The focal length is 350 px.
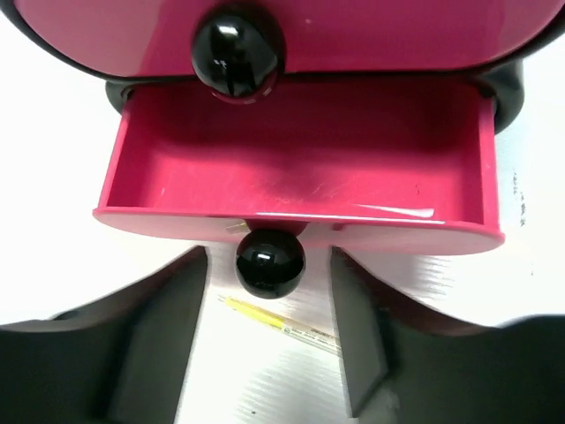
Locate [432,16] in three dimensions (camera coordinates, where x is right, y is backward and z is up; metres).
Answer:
(0.045, -0.103, 0.060)

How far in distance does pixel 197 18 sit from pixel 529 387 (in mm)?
129

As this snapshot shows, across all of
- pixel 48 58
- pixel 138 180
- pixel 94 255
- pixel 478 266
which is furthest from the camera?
pixel 48 58

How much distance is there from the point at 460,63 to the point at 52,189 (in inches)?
13.36

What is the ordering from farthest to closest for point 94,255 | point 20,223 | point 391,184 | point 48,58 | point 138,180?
1. point 48,58
2. point 20,223
3. point 94,255
4. point 138,180
5. point 391,184

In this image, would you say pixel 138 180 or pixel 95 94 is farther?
pixel 95 94

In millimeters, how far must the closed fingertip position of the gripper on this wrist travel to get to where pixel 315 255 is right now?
94

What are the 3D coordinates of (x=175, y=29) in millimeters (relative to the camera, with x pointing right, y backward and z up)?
(-39, -123, 67)

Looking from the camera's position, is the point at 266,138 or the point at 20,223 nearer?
the point at 266,138

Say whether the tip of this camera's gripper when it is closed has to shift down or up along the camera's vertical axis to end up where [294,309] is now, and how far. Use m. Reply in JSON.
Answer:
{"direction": "down", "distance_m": 0.045}

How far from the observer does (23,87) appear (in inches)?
14.59

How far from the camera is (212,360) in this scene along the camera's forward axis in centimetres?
23.4

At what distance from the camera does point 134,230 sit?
179mm

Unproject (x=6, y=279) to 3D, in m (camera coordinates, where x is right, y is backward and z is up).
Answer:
(-0.241, -0.298, -0.054)

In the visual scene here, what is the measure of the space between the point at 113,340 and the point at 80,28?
123mm

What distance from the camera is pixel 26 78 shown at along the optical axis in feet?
1.225

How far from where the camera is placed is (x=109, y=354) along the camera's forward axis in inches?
2.56

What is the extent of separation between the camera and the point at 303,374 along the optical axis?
8.56 inches

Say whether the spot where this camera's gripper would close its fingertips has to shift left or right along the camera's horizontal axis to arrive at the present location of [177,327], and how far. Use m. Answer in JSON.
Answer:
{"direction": "left", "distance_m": 0.026}

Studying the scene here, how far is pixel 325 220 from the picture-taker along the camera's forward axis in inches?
5.06

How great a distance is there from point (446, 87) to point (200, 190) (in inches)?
4.97

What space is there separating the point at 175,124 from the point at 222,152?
1.25 inches

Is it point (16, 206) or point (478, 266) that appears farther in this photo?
point (16, 206)

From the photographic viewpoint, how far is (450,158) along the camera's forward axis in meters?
0.153

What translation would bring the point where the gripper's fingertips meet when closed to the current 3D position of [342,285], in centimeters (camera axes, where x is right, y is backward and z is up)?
(2.7, 3.1, -0.7)

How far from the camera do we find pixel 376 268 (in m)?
0.226

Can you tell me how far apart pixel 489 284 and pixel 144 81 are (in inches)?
8.69
